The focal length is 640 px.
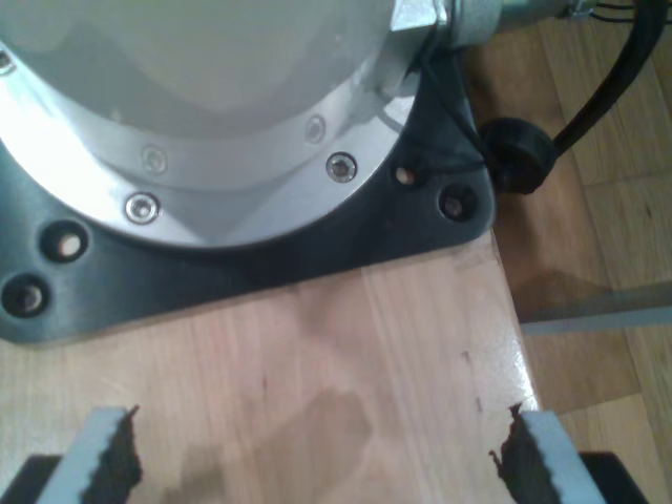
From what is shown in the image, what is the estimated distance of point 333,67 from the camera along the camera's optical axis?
0.438 ft

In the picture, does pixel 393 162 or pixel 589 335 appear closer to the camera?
pixel 393 162

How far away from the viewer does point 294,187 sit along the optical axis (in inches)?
6.83

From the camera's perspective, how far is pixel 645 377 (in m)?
1.009

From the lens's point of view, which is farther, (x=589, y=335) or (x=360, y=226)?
(x=589, y=335)

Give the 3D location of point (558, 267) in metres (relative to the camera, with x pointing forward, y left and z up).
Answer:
(1.026, -0.352, -0.017)

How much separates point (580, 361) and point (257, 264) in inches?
36.23

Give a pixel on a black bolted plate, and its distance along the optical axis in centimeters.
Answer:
[316,247], 18.4 centimeters

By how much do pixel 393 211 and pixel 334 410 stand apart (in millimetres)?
60

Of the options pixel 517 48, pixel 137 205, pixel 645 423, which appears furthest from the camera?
pixel 517 48

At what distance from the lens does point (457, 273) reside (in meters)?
0.194

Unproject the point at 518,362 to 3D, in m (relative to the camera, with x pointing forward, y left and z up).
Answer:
(0.193, -0.054, -0.032)

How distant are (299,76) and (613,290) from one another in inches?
40.07

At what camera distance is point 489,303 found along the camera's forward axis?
19.4cm

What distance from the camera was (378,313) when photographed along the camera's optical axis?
189mm

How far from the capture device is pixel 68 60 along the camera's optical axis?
114 mm

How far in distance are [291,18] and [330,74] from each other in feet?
0.089

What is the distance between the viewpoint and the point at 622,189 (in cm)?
106.1
